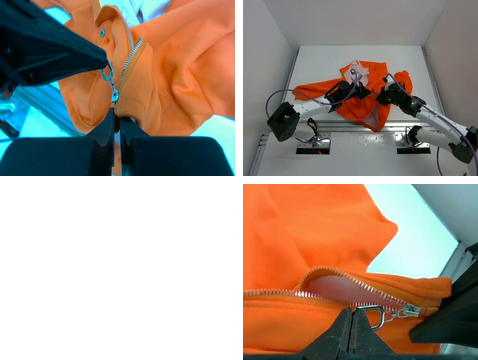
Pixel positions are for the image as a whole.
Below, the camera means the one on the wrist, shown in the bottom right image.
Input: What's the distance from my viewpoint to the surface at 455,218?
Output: Looks like 65 centimeters.
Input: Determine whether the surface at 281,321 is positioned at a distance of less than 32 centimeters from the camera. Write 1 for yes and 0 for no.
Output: 1
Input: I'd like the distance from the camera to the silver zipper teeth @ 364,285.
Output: Roughly 16 centimeters.
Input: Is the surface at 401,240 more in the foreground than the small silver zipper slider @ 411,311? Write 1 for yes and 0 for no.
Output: 0
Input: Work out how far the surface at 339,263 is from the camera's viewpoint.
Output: Depth: 33 centimeters.
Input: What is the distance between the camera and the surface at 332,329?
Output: Around 11 centimeters.
